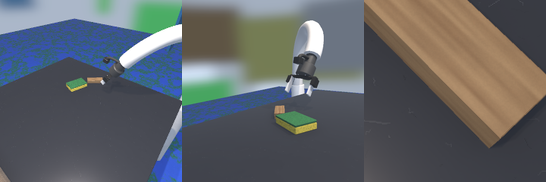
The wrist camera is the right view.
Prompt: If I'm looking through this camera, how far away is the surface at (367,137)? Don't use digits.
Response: Seventeen centimetres.

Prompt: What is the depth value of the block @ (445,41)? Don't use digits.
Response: Seventeen centimetres.

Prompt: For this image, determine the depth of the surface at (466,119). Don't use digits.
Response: Eighteen centimetres.

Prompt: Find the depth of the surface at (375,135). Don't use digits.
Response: Seventeen centimetres.

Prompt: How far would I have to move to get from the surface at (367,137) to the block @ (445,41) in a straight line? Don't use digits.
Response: Five centimetres.

